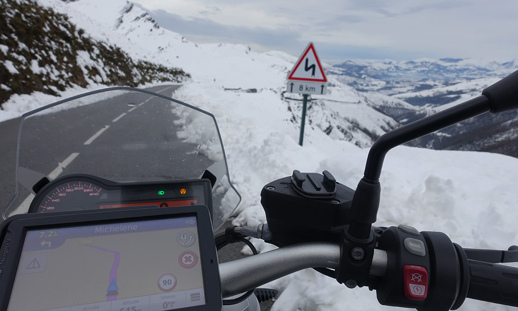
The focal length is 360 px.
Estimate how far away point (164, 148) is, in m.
0.57
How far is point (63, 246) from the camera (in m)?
0.31
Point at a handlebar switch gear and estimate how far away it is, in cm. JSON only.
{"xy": [415, 282], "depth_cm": 32.7}
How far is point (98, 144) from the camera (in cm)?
55.2
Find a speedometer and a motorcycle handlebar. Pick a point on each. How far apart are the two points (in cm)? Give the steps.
Speedometer: pixel (117, 194), depth ≈ 46.8 cm
Motorcycle handlebar: pixel (284, 265), depth ≈ 36.1 cm
Difference in the image plane ≈ 21.8 cm
Depth difference = 46.8 - 36.1 = 10.7 cm
Distance = √(difference in the image plane² + depth difference²) = √(21.8² + 10.7²) = 24.3 cm
